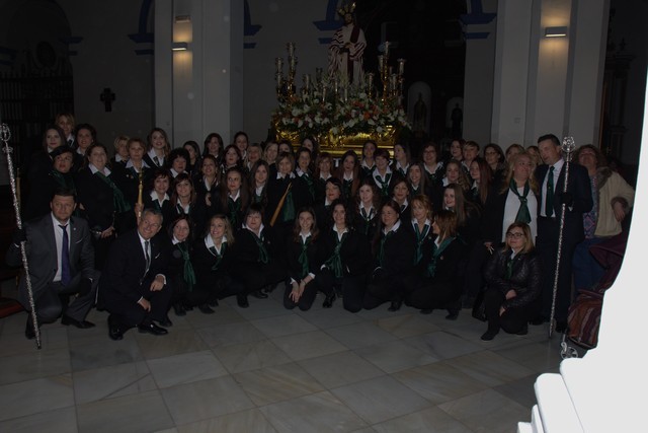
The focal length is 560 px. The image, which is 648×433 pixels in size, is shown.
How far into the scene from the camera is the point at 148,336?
4867 millimetres

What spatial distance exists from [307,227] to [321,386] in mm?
2263

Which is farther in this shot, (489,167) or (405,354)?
(489,167)

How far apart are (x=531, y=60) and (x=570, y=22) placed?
72 cm

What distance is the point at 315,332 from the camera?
16.7 feet

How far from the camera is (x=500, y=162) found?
22.9 ft

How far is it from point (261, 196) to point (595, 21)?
19.9ft

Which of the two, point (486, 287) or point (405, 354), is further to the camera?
point (486, 287)

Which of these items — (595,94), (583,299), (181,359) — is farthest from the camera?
(595,94)

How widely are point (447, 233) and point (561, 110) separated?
3.81 metres

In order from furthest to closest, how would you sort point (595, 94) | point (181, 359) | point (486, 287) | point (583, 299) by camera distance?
point (595, 94) > point (486, 287) > point (181, 359) > point (583, 299)

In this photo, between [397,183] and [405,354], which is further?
[397,183]

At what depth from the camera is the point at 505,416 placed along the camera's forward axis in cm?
358

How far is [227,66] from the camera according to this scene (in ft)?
31.4

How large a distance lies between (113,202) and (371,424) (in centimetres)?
379

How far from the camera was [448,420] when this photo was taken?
3.51 meters

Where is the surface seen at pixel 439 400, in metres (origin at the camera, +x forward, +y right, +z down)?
(3.78, 0.78, 1.23)

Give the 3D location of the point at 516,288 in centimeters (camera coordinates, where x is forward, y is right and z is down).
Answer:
(510, 175, 65)

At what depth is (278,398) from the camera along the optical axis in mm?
3773

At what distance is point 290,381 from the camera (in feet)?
13.2

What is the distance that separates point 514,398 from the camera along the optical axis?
3.82m

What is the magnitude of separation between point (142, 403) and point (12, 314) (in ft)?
7.92

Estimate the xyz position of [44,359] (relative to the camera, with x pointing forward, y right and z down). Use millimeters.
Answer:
(4328, -2153, 1098)
